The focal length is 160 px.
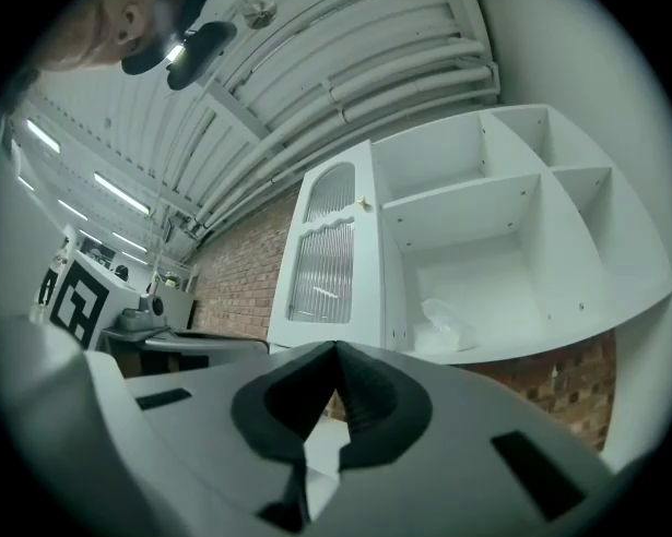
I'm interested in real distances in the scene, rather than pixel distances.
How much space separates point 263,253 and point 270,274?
23.0cm

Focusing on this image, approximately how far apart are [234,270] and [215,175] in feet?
4.336

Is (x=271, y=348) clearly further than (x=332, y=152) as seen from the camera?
No

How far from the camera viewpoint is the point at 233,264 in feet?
4.583

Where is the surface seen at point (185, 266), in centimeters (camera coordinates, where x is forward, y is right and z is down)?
(198.5, -227.2, -1.2)

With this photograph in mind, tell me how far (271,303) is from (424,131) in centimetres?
103.6

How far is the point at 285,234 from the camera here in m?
1.082

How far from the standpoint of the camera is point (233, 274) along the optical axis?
51.80 inches

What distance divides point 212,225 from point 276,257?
1625 mm

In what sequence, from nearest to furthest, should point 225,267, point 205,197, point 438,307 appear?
point 438,307, point 225,267, point 205,197

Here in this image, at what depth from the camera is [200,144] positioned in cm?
119.9

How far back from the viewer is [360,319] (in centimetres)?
27.6

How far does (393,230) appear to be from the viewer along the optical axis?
0.417 metres

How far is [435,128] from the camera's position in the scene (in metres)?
0.370

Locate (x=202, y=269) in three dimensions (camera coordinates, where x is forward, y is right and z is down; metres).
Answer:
(2.026, -1.936, 0.018)

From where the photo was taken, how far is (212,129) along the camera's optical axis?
107.5cm

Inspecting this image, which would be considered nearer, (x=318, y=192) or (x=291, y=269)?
(x=291, y=269)
